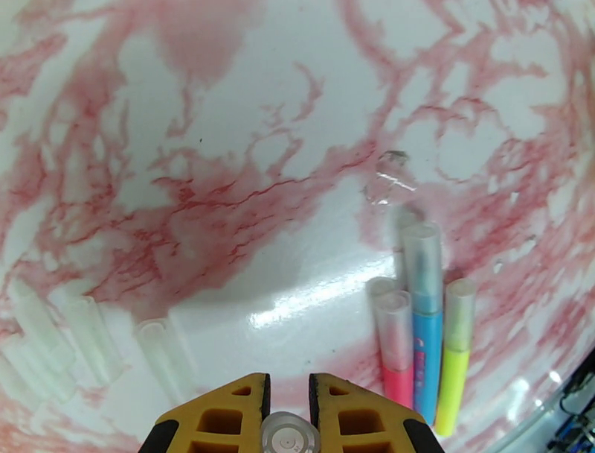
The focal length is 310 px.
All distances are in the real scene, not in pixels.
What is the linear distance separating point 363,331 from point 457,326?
46 mm

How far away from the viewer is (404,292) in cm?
12.3

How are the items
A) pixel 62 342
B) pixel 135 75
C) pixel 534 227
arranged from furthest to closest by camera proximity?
pixel 534 227 > pixel 62 342 > pixel 135 75

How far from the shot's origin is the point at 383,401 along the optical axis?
6.9 centimetres

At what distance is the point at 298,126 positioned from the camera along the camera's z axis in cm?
9.7

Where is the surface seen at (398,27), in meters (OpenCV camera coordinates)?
(0.039, -0.073, 0.090)

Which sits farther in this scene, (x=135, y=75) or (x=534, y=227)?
(x=534, y=227)

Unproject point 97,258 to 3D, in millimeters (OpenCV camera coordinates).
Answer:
(-71, 10, 99)

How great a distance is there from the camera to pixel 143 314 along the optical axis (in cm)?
10.9

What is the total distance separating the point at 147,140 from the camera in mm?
90

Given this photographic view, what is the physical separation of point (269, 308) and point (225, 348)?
26 millimetres

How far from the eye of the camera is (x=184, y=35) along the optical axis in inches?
3.17

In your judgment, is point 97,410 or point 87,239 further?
point 97,410

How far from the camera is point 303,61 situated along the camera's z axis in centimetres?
9.0

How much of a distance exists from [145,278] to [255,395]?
0.193 ft

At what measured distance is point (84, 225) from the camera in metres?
0.09
